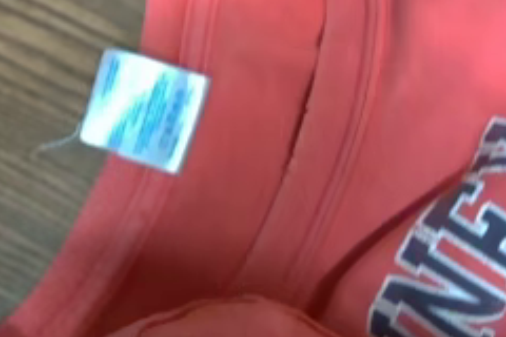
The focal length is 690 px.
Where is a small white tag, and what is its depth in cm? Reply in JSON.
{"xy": [146, 104], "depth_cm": 22.3}
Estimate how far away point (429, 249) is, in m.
0.222
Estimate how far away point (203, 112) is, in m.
0.223
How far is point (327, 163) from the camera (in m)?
0.223
